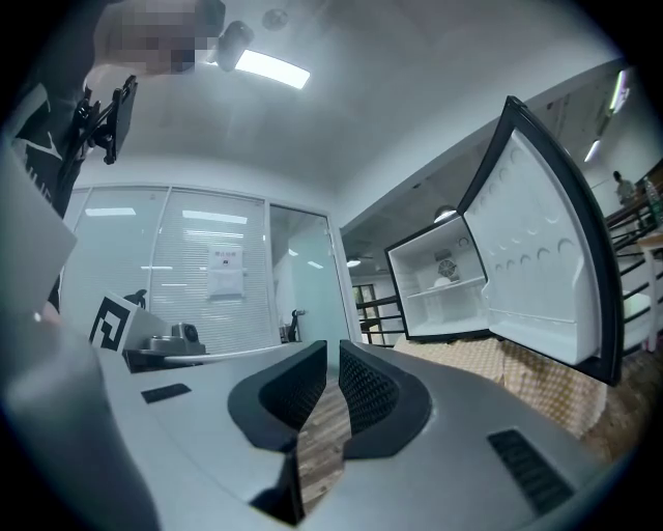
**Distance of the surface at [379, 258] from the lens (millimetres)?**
approximately 4224 millimetres

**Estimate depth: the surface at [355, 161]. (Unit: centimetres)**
approximately 217.1 centimetres

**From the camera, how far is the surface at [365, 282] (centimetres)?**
approximately 389.9 centimetres

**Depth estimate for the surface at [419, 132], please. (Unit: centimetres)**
approximately 134.4 centimetres

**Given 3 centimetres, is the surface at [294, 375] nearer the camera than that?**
no

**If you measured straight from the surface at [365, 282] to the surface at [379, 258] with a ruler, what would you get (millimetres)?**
approximately 850 millimetres

